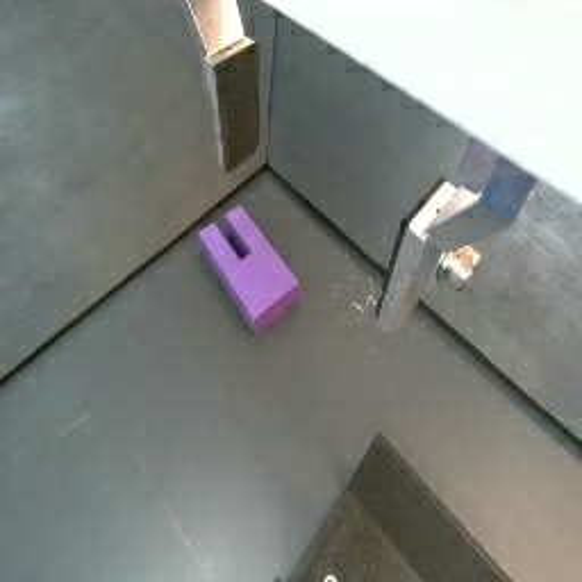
Query: Depth of pixel 183,137 from the viewer, in millimeters? Roughly is fine.
Result: 372 millimetres
Query: Depth of pixel 80,539 from the viewer, in millimeters? Roughly is fine.
Result: 251 millimetres
Query: Depth of pixel 480,517 from the viewer, in millimeters? Roughly is fine.
Result: 257 millimetres
Query: Depth of pixel 503,82 from the viewer, in millimeters? Roughly is fine.
Result: 63 millimetres
Query: Depth of pixel 255,442 from the viewer, in millimeters? Roughly is fine.
Result: 283 millimetres
